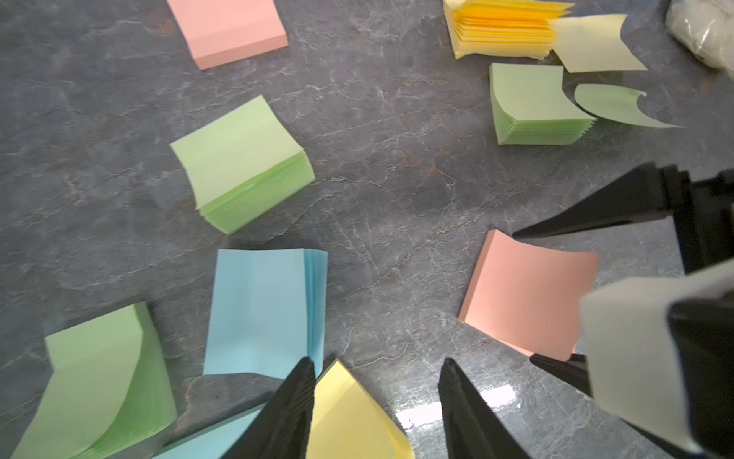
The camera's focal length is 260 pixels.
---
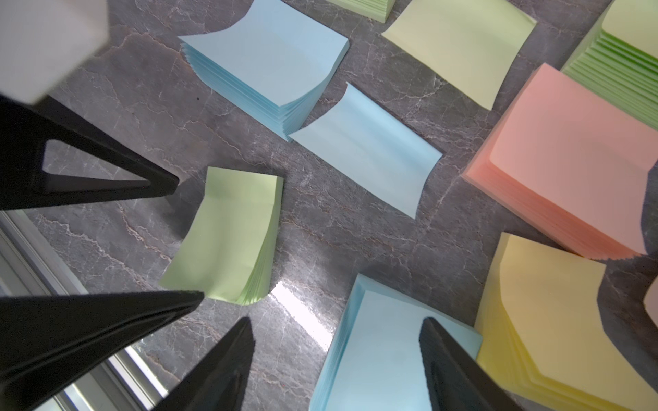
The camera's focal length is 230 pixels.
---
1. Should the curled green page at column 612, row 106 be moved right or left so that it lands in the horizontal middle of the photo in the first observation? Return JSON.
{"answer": "left"}
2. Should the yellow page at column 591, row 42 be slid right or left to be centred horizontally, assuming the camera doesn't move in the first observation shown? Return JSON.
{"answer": "left"}
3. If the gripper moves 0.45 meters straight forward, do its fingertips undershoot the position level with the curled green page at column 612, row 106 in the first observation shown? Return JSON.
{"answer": false}
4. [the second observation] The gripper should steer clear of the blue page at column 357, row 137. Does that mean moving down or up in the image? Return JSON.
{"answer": "down"}
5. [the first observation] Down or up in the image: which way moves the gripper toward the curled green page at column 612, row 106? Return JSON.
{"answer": "up"}
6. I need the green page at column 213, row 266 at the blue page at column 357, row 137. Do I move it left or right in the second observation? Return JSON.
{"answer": "right"}
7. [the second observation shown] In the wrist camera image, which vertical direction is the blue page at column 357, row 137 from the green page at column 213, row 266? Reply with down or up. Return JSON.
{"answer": "up"}
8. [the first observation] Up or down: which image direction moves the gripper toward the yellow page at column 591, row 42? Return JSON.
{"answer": "up"}
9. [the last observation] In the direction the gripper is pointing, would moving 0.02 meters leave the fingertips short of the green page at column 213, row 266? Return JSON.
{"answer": true}
